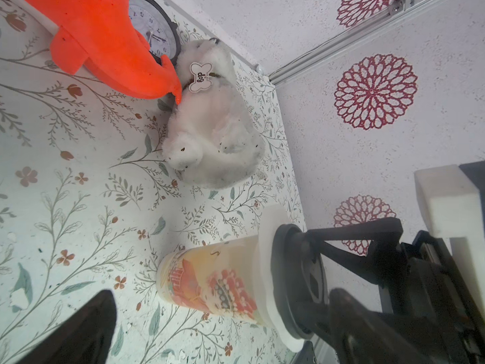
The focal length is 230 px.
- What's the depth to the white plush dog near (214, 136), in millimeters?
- The depth is 278 mm.
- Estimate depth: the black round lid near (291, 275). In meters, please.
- Close to 0.186 m.
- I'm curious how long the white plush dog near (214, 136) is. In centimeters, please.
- It comes to about 20.0 cm.
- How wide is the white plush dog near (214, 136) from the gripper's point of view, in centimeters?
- Probably around 11.2 cm.
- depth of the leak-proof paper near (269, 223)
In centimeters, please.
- It's about 20.8 cm away.
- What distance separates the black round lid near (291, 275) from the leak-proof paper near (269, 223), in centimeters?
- Just about 4.4 cm.
